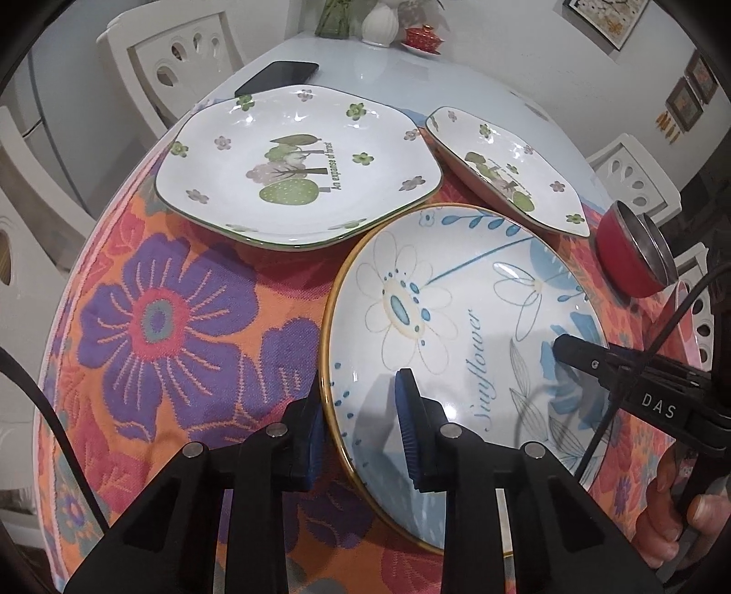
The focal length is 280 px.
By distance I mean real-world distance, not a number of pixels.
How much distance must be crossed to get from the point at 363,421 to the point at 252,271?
96 millimetres

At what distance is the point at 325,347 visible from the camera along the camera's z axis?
104mm

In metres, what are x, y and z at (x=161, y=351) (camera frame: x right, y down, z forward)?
(-0.101, 0.023, 0.113)

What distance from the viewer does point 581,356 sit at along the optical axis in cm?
13.5

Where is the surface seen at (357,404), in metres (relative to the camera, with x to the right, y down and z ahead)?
(-0.002, 0.040, 0.110)

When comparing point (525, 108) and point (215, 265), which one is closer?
point (215, 265)

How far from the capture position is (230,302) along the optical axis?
0.134 meters

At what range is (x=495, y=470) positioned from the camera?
62 mm

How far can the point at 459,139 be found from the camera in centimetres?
24.8

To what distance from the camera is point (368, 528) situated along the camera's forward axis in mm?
101

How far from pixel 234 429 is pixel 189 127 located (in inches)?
8.21

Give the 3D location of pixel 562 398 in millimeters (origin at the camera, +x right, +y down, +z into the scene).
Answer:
(132, 62, 144)

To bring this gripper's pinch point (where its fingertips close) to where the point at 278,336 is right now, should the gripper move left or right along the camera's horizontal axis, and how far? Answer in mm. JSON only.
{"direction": "left", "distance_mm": 41}

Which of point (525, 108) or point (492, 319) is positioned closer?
point (492, 319)

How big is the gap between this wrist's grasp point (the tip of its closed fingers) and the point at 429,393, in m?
0.034

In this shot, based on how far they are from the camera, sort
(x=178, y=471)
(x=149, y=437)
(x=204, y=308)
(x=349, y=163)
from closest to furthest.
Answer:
(x=178, y=471)
(x=149, y=437)
(x=204, y=308)
(x=349, y=163)

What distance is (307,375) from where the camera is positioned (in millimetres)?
128

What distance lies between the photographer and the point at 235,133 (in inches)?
7.10

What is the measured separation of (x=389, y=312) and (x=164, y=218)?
6.19 inches

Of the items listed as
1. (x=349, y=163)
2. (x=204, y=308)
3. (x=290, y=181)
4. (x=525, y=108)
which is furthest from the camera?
(x=525, y=108)

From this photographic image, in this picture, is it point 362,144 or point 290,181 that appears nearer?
point 290,181

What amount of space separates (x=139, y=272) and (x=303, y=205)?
11.1 cm

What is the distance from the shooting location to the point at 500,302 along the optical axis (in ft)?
0.539

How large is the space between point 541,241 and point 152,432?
0.263 meters

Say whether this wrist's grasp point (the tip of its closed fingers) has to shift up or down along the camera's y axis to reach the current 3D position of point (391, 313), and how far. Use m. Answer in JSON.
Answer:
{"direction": "up", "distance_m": 0.031}

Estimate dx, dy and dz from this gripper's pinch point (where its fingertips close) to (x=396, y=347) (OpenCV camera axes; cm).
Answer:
(1.7, -1.4, 0.5)

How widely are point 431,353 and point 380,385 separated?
34 mm
